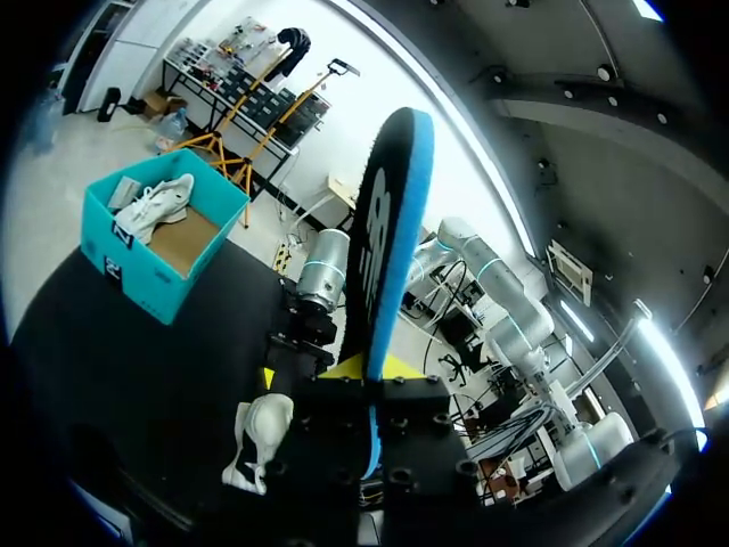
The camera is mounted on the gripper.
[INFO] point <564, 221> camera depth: 3.76 meters
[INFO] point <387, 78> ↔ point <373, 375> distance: 3.52 meters
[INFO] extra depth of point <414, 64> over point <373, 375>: 2.04 meters
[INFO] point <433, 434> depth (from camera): 0.06 meters
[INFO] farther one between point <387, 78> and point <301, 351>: Point <387, 78>
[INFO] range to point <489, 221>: 3.95 meters
